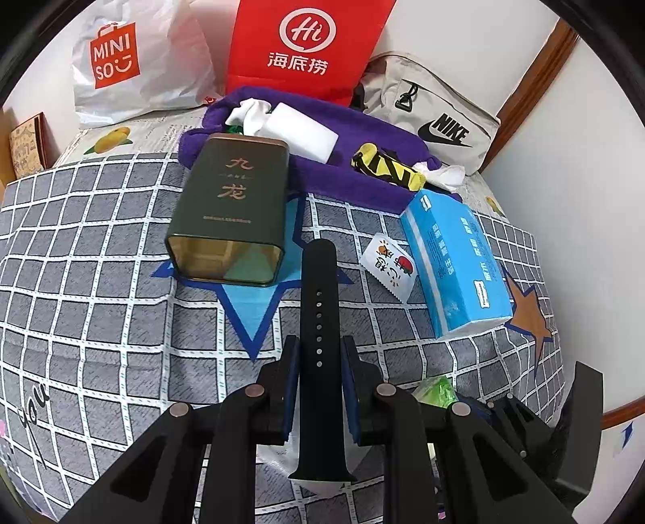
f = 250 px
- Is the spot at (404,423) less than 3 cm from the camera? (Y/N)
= N
